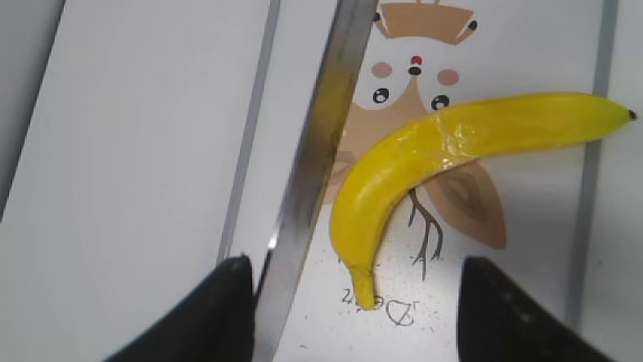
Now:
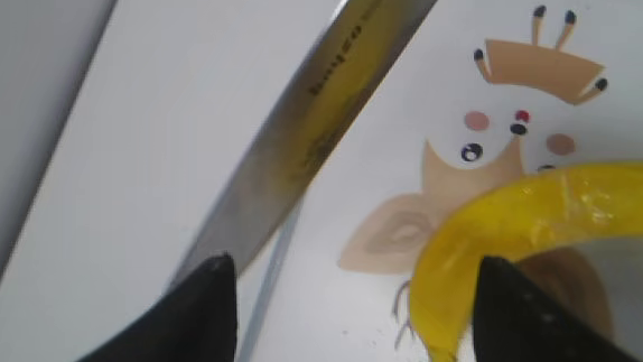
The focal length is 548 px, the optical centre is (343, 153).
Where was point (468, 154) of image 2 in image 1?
[378, 97]
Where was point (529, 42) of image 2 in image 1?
[414, 1]
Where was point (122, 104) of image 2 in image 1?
[79, 100]
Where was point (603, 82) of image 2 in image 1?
[474, 23]
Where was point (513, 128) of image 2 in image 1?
[411, 71]
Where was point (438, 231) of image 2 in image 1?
[358, 158]
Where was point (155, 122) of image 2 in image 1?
[111, 111]
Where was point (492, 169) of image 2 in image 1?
[398, 106]
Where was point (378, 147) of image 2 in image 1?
[305, 103]
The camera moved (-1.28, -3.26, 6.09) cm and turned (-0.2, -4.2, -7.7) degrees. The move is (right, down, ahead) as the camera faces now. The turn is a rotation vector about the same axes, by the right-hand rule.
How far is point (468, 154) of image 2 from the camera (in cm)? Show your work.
Match in image 1: (378, 97)
Lens distortion: small
Corrected for the turn = (378, 97) rotated by (0.2, 4.2, 7.7) degrees = (426, 103)
Shift in y = 103 − 154 = -51 px
Pixels from centre = 103 − 153 = -50 px
Depth = (focal length × move down − pixels from centre × move ahead) / shift = (548 × (-3.26) − (-50) × 6.09) / (-51) = (-1786.48 − (-304.5)) / (-51) = -1481.98 / (-51) = 29.1 cm
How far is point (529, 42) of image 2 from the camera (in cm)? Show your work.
Match in image 1: (414, 1)
Lens distortion: small
Corrected for the turn = (414, 1) rotated by (0.2, 4.2, 7.7) degrees = (476, 11)
Shift in x = 476 − 529 = -53 px
Pixels from centre = 476 − 343 = 133 px
Depth = (focal length × move right − pixels from centre × move ahead) / shift = (548 × (-1.28) − 133 × 6.09) / (-53) = (-701.44 − 809.97) / (-53) = -1511.41 / (-53) = 28.5 cm
